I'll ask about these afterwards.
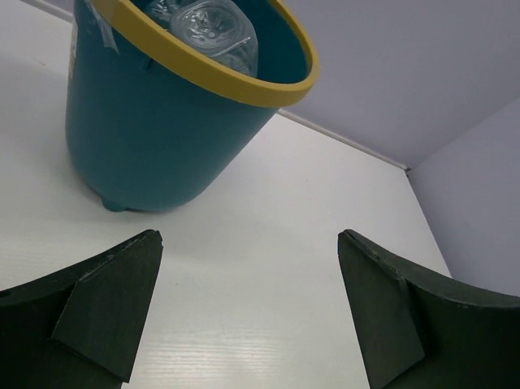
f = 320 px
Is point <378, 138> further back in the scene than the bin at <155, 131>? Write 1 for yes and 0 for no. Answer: 1
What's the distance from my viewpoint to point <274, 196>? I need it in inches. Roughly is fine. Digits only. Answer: 24
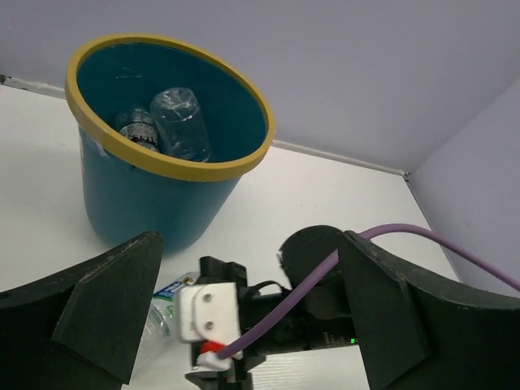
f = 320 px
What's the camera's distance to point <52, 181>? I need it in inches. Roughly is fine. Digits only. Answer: 21
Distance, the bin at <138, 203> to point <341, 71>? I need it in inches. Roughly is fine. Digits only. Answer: 24
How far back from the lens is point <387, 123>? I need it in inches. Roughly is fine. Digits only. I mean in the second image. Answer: 37
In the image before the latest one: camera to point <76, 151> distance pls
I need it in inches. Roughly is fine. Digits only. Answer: 14
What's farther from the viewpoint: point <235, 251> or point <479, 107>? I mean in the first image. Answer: point <479, 107>
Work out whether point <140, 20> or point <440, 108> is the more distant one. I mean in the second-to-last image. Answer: point <440, 108>
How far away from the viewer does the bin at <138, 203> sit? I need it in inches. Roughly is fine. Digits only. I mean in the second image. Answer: 15
